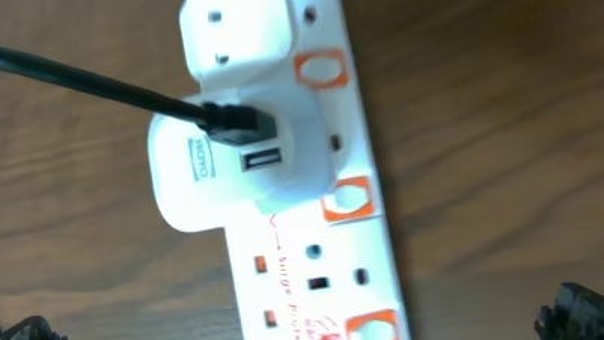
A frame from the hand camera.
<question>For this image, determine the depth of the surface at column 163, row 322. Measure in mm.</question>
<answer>234 millimetres</answer>
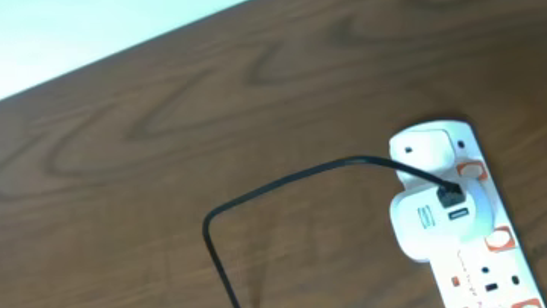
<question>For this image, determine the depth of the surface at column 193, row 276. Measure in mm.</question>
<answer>441 millimetres</answer>
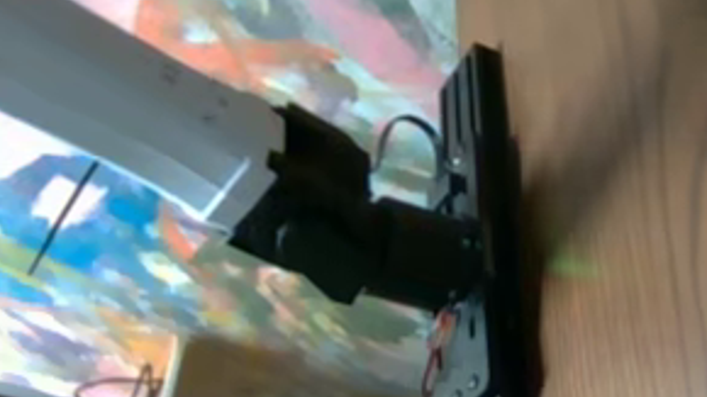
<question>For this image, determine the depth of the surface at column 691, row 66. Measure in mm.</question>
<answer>380 millimetres</answer>
